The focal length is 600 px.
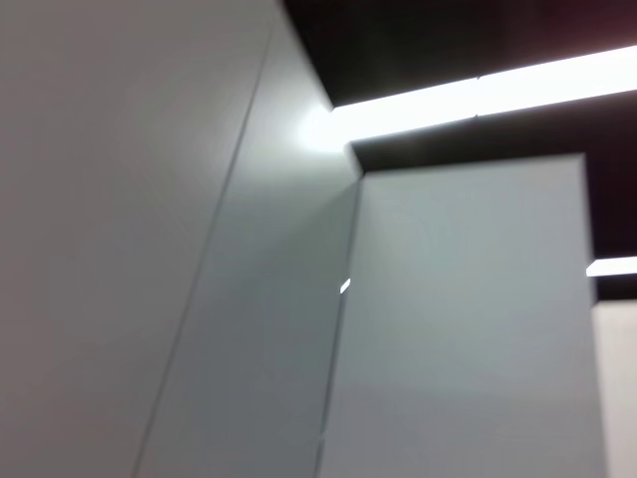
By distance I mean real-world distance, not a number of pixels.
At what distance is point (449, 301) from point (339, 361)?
0.677 feet

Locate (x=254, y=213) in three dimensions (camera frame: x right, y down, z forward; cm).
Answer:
(-7.2, -3.5, 75.5)

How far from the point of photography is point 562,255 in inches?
37.49

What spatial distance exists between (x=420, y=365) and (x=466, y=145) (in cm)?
213.1

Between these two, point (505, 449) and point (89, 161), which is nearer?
point (89, 161)

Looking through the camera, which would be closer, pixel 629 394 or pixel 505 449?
pixel 505 449

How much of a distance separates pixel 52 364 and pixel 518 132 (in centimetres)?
261.1

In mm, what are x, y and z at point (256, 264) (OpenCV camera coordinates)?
(-70, 28, 758)

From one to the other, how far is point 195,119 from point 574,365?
62.5 centimetres

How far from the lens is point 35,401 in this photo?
1.459 ft

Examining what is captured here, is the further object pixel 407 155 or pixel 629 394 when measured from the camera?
pixel 407 155

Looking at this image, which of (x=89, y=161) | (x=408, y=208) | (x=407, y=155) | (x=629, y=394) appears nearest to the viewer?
(x=89, y=161)

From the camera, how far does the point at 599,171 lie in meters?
2.813

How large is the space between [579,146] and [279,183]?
2.291m

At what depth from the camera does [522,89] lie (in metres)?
1.789

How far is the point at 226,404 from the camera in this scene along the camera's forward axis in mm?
684

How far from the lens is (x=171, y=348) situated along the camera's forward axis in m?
0.595

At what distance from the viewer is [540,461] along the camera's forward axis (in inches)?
32.44

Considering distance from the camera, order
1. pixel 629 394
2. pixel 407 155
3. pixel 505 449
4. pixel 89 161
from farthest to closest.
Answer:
pixel 407 155, pixel 629 394, pixel 505 449, pixel 89 161

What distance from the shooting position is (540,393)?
2.842ft

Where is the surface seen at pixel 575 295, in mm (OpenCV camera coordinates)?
(395, 80, 915)

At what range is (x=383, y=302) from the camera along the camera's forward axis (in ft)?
3.391

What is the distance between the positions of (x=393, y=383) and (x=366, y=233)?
29.0 cm
